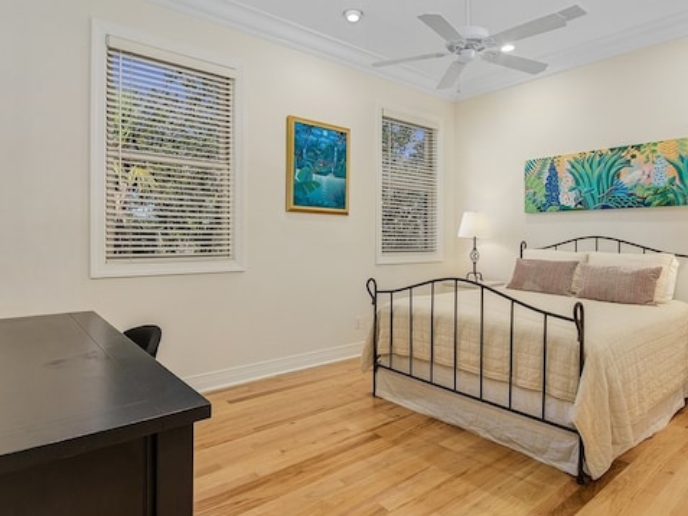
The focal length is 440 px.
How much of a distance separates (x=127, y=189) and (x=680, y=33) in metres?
4.34

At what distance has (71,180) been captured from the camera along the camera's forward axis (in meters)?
2.78

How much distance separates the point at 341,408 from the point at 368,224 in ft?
6.36

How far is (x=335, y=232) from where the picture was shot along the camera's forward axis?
409 cm

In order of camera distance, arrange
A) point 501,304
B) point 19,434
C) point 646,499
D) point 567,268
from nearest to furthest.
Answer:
point 19,434 → point 646,499 → point 501,304 → point 567,268

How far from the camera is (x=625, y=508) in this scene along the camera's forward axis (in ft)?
6.08

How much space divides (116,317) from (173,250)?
58 cm

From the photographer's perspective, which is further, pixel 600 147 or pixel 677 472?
pixel 600 147

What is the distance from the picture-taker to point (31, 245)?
2665mm

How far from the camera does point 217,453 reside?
7.85ft

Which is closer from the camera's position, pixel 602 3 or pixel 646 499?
pixel 646 499

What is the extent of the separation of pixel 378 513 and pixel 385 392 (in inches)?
51.1

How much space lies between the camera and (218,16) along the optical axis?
3301 millimetres

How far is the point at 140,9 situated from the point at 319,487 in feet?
10.4

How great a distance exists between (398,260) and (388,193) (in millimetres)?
707

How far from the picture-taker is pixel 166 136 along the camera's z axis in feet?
10.3

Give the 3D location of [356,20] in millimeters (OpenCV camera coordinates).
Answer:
(106, -1884, 3460)

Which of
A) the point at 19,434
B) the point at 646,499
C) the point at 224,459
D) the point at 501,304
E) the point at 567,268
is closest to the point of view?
the point at 19,434

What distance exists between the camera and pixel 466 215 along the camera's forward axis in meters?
4.53

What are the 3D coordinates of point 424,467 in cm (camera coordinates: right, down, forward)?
(41, 105, 221)

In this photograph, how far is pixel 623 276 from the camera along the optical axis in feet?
10.2

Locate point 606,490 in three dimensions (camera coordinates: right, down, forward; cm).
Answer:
(119, 105, 198)

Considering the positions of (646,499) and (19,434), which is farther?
(646,499)
